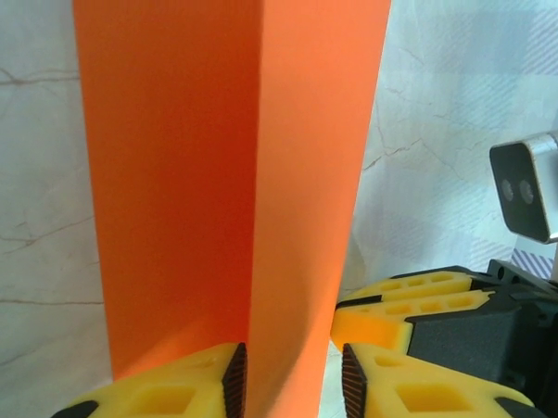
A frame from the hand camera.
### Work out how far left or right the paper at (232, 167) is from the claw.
left: 1.2 cm

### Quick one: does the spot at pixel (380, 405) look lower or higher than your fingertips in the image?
lower

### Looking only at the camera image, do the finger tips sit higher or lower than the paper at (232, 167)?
lower

